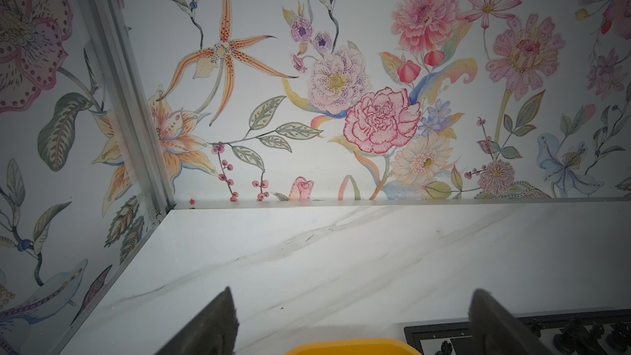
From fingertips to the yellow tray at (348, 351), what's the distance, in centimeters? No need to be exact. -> I estimate 20 cm.
